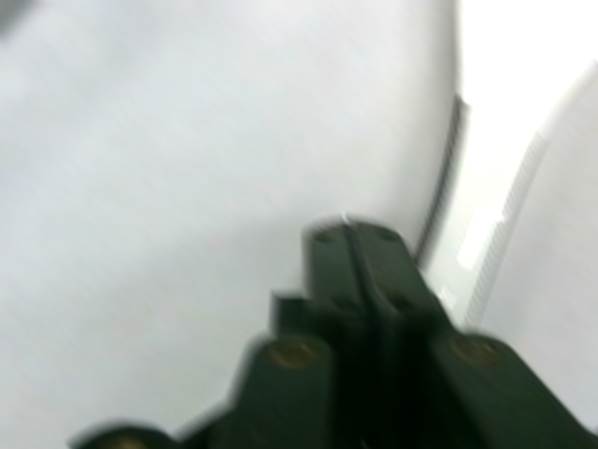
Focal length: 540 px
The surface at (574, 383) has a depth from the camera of 11.9 cm.
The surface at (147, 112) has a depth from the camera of 11.5 cm.
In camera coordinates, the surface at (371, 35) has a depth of 11.8 cm.
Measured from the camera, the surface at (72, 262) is 11.3 cm away.
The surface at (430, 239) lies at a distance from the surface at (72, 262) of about 7.7 cm.
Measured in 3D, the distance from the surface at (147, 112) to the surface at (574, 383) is 11.1 cm.
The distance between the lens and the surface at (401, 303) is 7.6 cm.
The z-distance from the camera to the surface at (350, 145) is 11.7 cm.
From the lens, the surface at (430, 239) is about 11.8 cm away.
